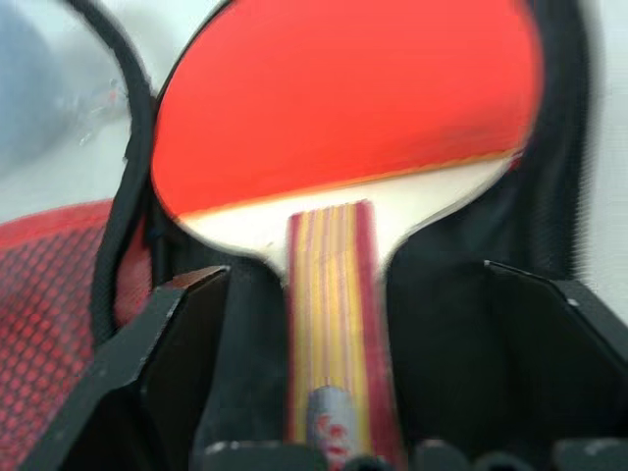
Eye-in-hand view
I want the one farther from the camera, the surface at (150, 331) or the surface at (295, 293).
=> the surface at (295, 293)
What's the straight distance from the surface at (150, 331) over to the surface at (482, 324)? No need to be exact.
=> 8 cm
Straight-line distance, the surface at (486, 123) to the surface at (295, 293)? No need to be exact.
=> 7 cm
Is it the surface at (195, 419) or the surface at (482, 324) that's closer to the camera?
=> the surface at (195, 419)
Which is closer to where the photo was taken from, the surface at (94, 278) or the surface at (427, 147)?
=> the surface at (427, 147)
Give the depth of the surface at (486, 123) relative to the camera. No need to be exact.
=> 10 cm
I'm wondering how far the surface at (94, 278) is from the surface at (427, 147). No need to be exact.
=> 12 cm
